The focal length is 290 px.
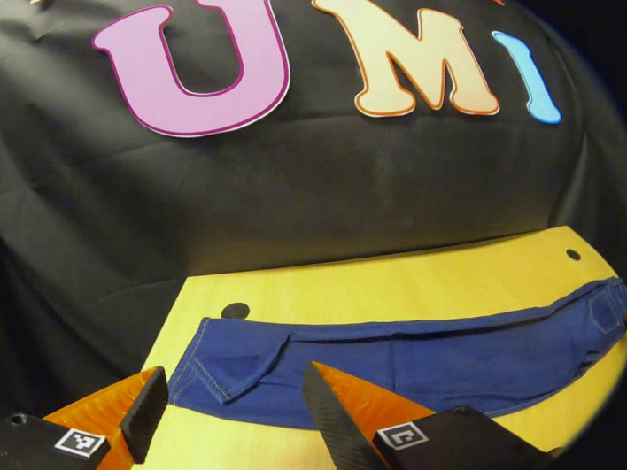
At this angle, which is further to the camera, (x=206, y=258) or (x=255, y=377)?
(x=206, y=258)

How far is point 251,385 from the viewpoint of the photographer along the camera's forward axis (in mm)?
324

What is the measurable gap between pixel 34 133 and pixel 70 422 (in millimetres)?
585

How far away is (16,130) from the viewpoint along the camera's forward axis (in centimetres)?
28.1

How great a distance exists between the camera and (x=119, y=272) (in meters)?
0.53

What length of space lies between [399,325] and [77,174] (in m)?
0.64

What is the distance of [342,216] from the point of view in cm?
53.3

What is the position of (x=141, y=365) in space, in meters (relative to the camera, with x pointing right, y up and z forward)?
(-0.495, -0.453, 0.652)

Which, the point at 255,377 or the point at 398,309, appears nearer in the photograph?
the point at 255,377

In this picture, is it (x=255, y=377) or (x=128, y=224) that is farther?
(x=128, y=224)

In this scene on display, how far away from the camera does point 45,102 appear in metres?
0.28

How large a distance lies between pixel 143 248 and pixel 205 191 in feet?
0.68

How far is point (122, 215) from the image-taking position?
46.1 centimetres

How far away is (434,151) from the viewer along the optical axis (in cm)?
47.3

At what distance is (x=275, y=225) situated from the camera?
52.8 cm

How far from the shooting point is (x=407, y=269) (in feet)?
1.83

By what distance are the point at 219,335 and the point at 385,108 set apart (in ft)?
1.67

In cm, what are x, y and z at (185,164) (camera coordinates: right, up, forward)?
(-21.0, 14.2, 43.3)

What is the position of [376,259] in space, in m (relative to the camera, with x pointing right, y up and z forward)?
(0.138, -0.057, 0.599)

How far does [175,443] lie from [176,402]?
74 mm

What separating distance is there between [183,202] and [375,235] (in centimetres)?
38.0
